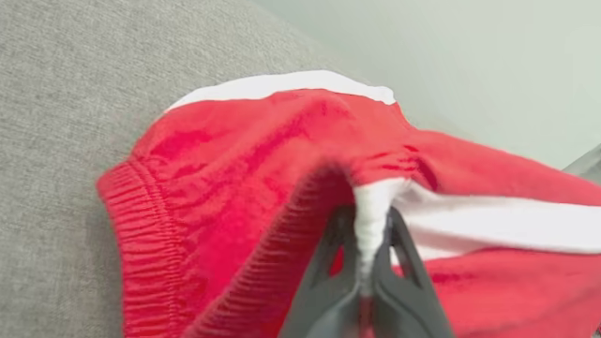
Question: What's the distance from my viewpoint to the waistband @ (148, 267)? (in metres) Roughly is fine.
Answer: 0.17

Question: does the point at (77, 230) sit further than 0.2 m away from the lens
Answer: no

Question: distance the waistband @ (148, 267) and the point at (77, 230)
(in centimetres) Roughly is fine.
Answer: 3

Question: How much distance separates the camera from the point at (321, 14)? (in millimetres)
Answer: 735

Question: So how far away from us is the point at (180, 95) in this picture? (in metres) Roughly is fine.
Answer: 0.25

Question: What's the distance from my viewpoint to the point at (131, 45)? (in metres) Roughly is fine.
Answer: 0.25

